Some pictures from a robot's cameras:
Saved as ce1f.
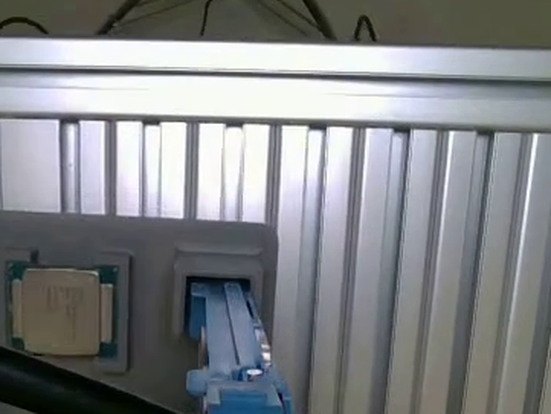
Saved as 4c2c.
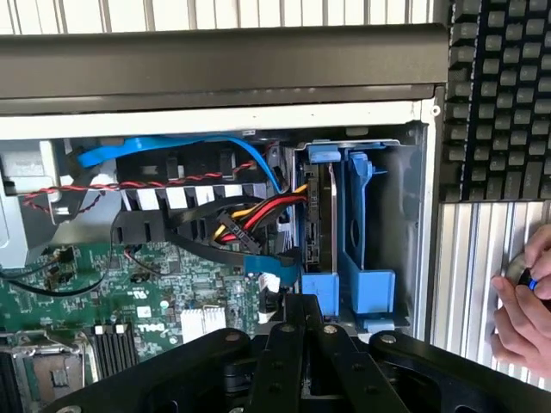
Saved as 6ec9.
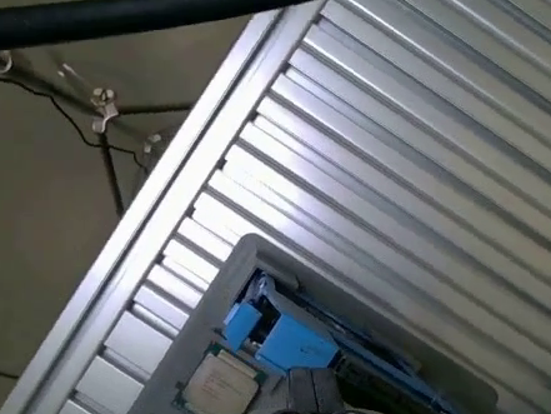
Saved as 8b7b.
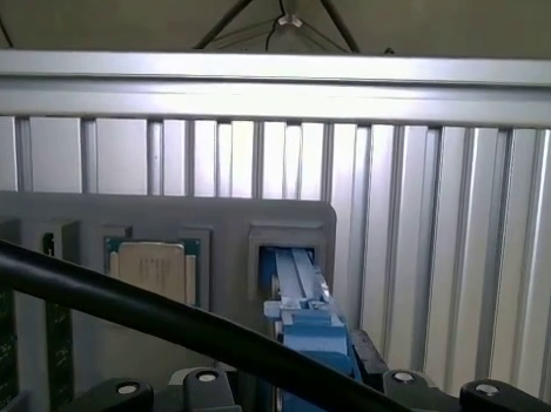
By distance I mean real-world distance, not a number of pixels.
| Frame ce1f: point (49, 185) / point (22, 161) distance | 0.018 m. |
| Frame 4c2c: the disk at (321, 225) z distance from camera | 0.196 m. |
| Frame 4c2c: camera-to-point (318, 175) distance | 0.190 m. |
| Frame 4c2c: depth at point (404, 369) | 0.096 m. |
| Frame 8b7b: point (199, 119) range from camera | 0.268 m. |
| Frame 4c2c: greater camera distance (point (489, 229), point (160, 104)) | Point (489, 229). |
